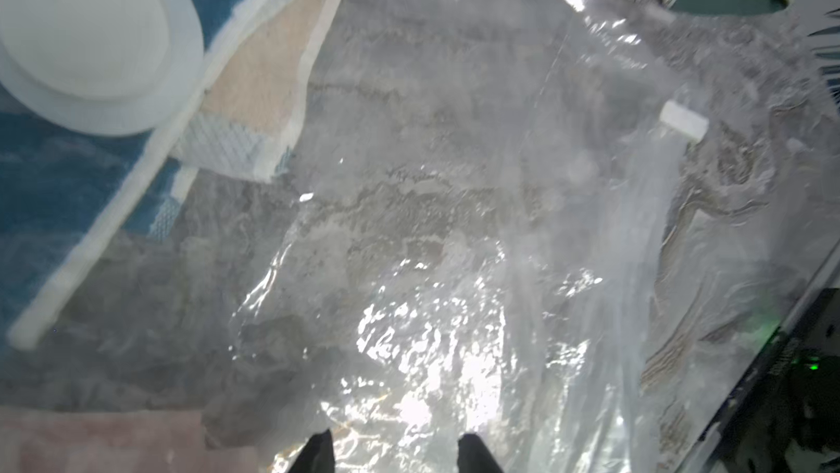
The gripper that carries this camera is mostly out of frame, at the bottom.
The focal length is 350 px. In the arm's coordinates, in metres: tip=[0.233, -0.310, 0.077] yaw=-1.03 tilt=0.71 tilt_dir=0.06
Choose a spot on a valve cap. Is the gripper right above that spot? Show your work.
Valve cap: pixel (87, 42)
Where the gripper would land: (345, 404)
Offset right in the picture ≈ -0.087 m
Offset up in the picture ≈ 0.108 m
Picture right, in the arm's axes = (cos(yaw), sin(yaw)) = (cos(-1.03), sin(-1.03)) = (0.515, -0.857)
Picture up, in the arm's axes = (-sin(yaw), cos(yaw)) = (0.857, 0.515)
Move = offset right × picture right + offset up × picture up = -0.087 × (0.515, -0.857) + 0.108 × (0.857, 0.515) = (0.048, 0.130) m
Goal = tip + move = (0.233, -0.310) + (0.048, 0.130) = (0.281, -0.180) m
Distance to move = √(0.048² + 0.130²) = 0.139 m
Lined up (within 0.02 m)? 0.139 ≥ 0.02, so no
